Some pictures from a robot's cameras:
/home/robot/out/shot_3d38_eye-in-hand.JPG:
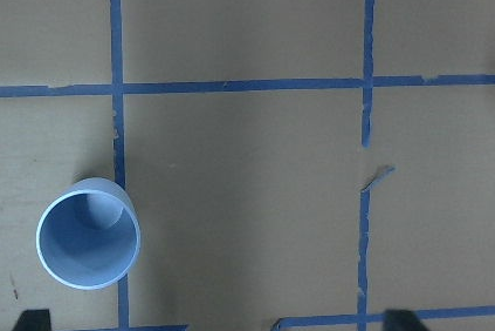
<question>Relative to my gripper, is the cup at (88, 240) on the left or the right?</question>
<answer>Left</answer>
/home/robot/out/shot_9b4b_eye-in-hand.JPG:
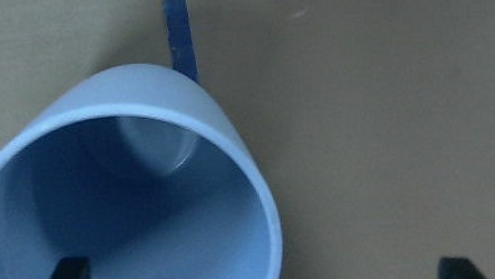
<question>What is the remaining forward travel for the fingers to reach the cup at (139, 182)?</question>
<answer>8.6 cm</answer>
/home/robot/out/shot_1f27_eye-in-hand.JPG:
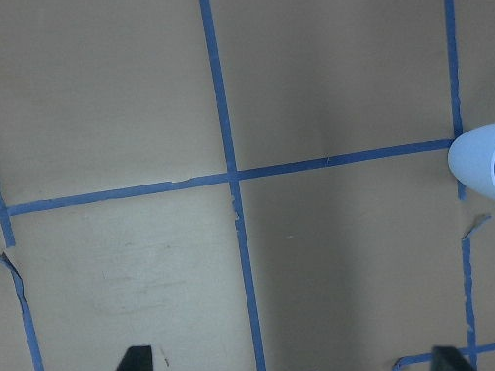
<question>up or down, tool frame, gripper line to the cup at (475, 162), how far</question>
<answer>5.7 cm up</answer>
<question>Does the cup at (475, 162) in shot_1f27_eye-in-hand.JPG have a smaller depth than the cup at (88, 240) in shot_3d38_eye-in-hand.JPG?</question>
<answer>Yep</answer>
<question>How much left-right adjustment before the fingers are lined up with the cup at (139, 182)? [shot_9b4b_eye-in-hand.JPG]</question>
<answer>4.5 cm left</answer>
